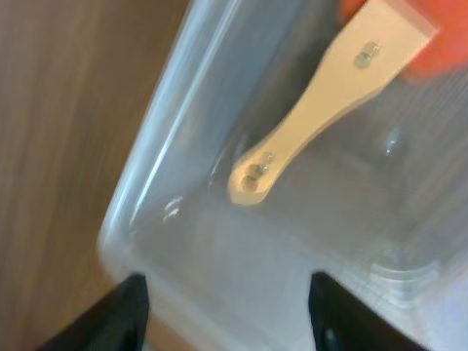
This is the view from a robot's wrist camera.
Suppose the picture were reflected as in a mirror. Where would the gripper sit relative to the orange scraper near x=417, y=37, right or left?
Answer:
right
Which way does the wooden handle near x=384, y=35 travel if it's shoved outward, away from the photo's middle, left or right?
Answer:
right
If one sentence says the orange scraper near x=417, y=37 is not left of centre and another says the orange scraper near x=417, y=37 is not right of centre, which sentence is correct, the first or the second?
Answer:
the first
